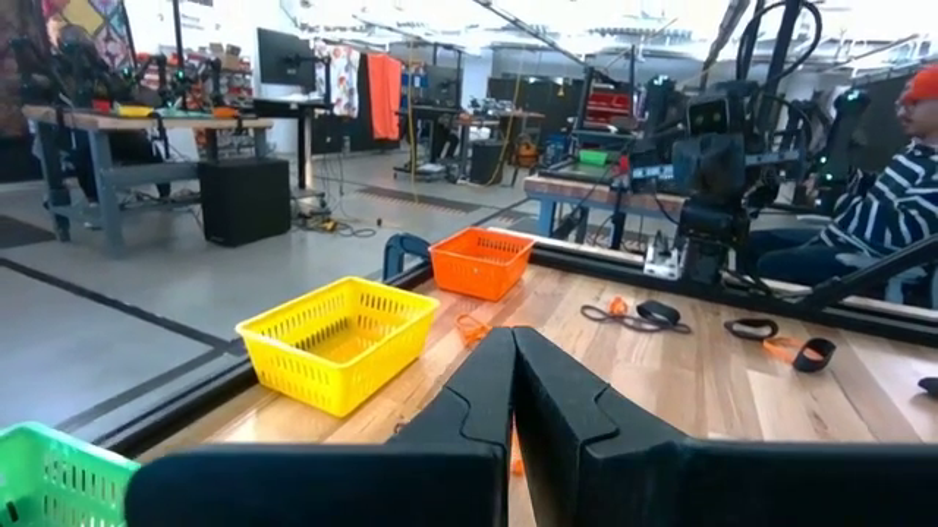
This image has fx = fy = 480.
Input: Grasp planning: width of the yellow basket at (x=337, y=341)? A rough figure will do. Reply in plain English.
Output: To fit around the yellow basket at (x=337, y=341), the fingers should spread 17 centimetres.
Input: the depth at the green basket at (x=63, y=476)? A rough figure will do. Reply in plain English.
Output: The camera is separated from the green basket at (x=63, y=476) by 25 centimetres.
Input: nearer the camera? the yellow basket at (x=337, y=341) or the orange basket at (x=500, y=249)
Reply in plain English.
Output: Between the yellow basket at (x=337, y=341) and the orange basket at (x=500, y=249), the lens is nearest to the yellow basket.
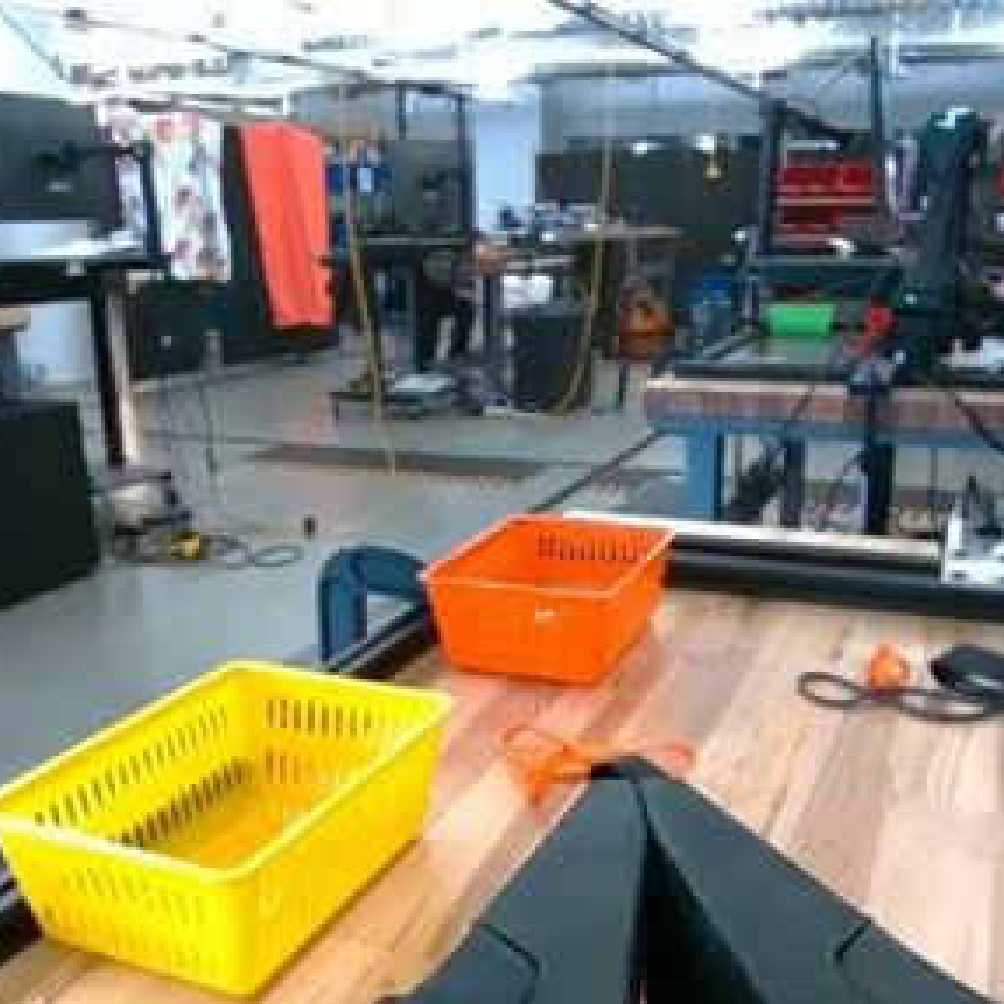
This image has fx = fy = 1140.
Input: the depth at the yellow basket at (x=204, y=827)? A rough figure will do. Reply in plain English.
Output: The camera is separated from the yellow basket at (x=204, y=827) by 47 centimetres.
